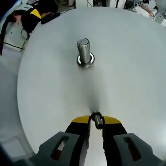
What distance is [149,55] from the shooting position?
0.14 metres

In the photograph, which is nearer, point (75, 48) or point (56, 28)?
point (75, 48)

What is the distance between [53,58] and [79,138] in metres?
0.18

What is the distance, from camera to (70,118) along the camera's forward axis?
132 millimetres

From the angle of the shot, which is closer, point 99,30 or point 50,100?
point 50,100

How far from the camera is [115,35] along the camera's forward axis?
0.554 feet

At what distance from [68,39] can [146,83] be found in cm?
23.9

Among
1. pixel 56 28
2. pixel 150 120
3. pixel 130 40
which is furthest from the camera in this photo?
pixel 56 28

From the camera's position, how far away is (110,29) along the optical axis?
0.581 ft

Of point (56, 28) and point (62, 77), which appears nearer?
point (62, 77)

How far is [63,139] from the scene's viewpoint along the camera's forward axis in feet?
0.18

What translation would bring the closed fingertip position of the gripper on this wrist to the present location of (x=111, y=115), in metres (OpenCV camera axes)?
(0.032, -0.001, 0.001)

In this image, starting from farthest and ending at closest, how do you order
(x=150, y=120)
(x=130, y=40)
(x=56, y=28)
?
(x=56, y=28), (x=130, y=40), (x=150, y=120)

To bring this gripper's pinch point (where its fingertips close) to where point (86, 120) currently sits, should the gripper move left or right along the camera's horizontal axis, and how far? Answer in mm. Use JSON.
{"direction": "left", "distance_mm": 18}

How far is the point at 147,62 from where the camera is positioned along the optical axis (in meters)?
0.14

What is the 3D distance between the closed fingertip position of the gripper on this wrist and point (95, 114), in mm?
8

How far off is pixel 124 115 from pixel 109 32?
22.7 cm

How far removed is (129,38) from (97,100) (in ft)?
0.69

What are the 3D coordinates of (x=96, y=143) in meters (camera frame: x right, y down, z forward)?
(0.023, 0.127, 0.113)

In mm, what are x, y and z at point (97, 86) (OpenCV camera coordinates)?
(27, 6, 141)

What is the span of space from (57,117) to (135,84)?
18.3cm

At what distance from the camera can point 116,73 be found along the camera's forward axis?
0.14m

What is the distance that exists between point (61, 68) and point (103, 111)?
12.8 centimetres

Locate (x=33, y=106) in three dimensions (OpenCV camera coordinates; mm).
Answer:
(-125, 56, 148)

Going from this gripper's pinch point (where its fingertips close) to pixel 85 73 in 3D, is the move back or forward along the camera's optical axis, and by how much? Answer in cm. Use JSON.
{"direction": "forward", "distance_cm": 2.7}

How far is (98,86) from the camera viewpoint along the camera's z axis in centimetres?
14.0

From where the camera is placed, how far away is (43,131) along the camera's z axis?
13.1cm
